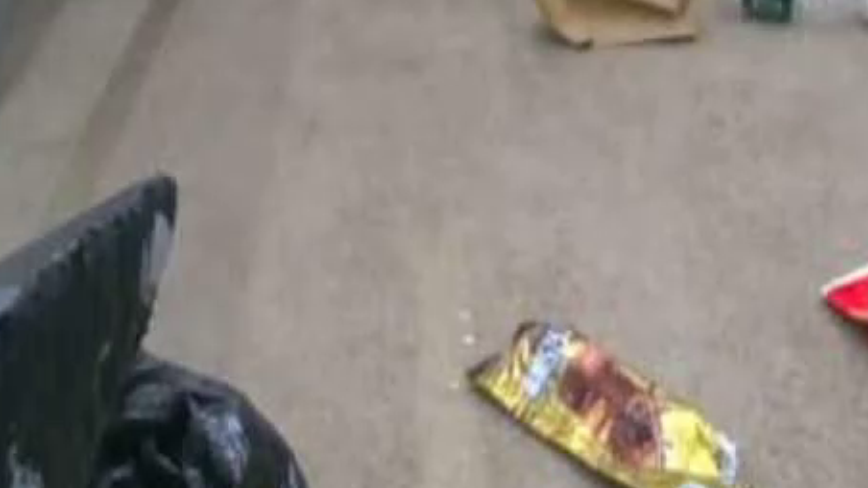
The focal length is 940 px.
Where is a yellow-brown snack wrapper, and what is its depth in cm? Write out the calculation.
Location: (592, 406)
Edges: (596, 471), (654, 383)
Size in pixels = √((654 − 596)² + (471 − 383)²) = 105 px
Real size ≈ 6.4 cm
Depth = focal length × real size / size in pixels = 940 × 6.4 / 105 = 57.3 cm
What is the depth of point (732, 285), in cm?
69.7
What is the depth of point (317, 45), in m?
1.025
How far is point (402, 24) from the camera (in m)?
1.053
